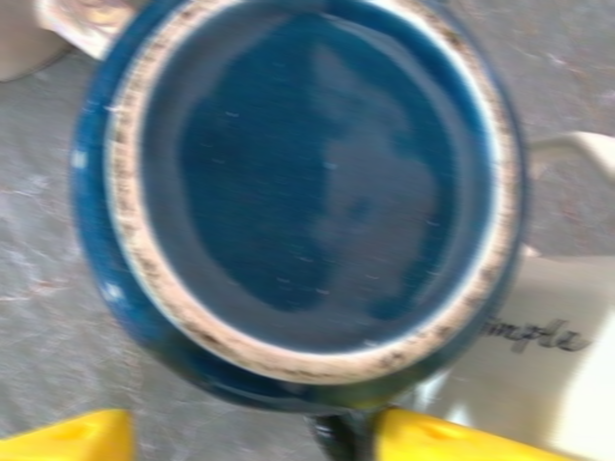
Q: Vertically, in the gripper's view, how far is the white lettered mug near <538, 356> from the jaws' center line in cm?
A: 1.4 up
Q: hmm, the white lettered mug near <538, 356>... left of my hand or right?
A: right
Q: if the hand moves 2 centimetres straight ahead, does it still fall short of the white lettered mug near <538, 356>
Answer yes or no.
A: no
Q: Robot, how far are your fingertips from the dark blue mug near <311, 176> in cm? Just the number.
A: 5.2
